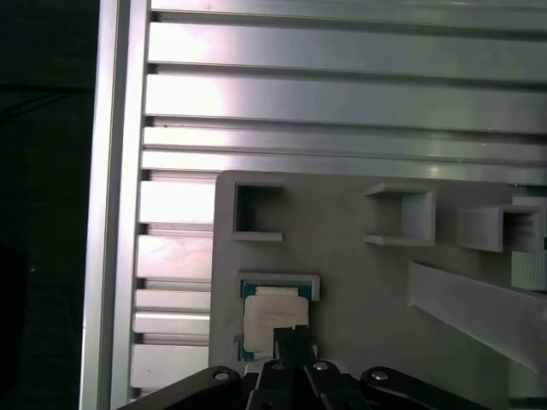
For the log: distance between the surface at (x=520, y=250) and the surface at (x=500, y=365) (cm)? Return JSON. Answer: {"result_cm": 9.0}
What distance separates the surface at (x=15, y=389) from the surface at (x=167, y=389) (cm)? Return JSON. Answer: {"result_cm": 134.6}
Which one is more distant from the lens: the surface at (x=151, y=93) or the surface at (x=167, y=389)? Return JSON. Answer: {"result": "surface at (x=151, y=93)"}
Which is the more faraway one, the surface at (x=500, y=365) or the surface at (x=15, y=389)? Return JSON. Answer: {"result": "surface at (x=15, y=389)"}
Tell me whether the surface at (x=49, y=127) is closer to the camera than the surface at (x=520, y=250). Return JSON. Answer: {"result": false}
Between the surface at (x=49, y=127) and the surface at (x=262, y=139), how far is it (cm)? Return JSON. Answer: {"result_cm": 111.3}
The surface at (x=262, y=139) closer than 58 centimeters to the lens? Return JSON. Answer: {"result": true}
